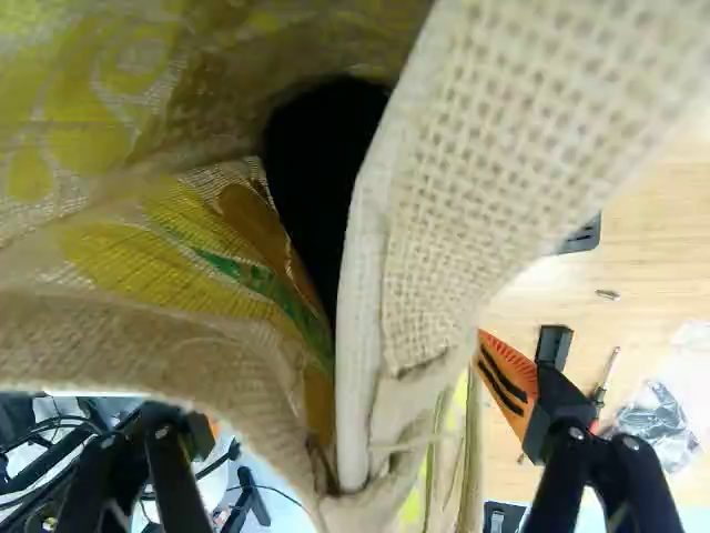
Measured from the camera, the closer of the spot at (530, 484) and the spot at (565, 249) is the spot at (565, 249).
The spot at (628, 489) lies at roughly 8.6 centimetres from the camera.
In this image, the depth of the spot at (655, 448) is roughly 33.3 centimetres.
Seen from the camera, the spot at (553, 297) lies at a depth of 31.6 centimetres.
